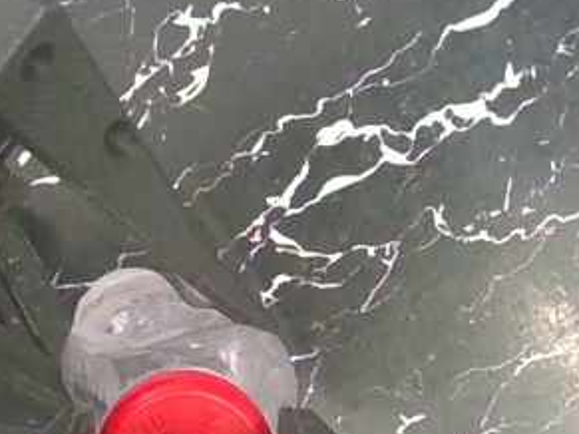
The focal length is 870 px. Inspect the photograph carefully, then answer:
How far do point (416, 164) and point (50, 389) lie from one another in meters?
0.307

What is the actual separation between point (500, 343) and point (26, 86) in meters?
0.339

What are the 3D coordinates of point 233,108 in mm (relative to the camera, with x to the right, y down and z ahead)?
(-33, -61, 502)

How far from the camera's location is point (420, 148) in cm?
47.5

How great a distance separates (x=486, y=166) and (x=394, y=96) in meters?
0.062

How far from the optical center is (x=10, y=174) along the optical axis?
0.697 ft

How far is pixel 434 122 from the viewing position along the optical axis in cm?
47.6

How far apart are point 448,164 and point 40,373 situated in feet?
1.009

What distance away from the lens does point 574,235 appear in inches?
17.70

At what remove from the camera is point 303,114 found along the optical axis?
49.2cm

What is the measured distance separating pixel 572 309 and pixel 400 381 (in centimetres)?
9.1

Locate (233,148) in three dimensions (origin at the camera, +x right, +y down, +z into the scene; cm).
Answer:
(-3.3, -3.8, 49.7)

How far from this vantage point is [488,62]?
47.7 cm

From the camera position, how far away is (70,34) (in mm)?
159

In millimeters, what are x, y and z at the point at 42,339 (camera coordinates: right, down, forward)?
(-146, 72, 495)

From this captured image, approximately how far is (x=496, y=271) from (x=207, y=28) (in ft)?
0.705

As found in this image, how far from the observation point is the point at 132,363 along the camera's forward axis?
0.199 m

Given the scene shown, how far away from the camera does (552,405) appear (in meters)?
0.435
